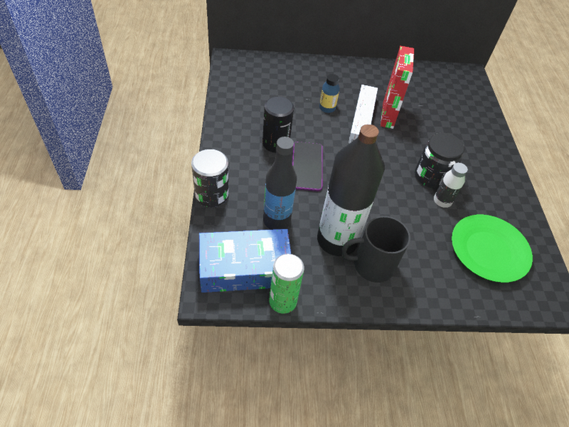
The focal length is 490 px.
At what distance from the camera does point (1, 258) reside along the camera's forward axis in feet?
6.50

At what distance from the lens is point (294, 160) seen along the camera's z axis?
3.762 ft

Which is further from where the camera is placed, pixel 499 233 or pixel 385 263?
pixel 499 233

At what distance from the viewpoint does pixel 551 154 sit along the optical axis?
2602 mm

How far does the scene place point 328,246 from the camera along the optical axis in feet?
3.25

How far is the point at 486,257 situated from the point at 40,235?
1.78m

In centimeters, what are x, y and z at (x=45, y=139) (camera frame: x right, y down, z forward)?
(-96.1, -29.6, 196.1)

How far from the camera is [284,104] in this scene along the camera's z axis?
42.91 inches

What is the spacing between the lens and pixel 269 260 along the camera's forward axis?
920mm

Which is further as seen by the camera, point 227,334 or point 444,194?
point 227,334

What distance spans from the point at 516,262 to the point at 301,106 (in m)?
0.64

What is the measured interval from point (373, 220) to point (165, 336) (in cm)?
118.7

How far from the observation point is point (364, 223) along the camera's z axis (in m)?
0.94

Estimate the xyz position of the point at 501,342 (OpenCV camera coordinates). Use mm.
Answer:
(859, 510, 1930)

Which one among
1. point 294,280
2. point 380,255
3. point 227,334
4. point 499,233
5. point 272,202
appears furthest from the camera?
point 227,334

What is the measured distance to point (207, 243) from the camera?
93.2 centimetres

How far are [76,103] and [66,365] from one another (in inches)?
43.08
